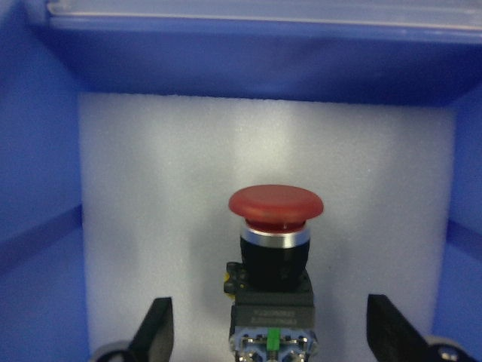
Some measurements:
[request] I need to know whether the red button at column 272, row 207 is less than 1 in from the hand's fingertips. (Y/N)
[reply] N.
